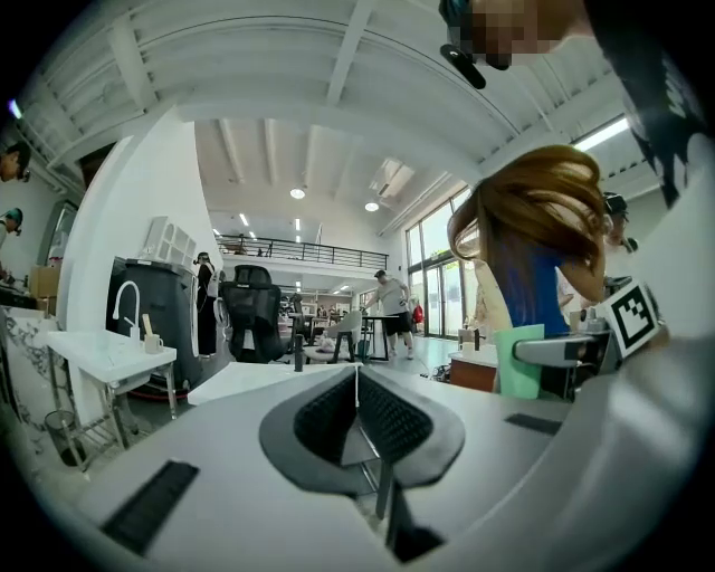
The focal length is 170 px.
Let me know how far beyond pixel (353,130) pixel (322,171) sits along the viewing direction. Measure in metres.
3.56

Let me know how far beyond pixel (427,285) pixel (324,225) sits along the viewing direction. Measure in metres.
0.89

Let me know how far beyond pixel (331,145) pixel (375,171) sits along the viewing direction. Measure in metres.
0.74

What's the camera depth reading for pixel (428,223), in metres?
5.23

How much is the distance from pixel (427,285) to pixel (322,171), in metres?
4.97

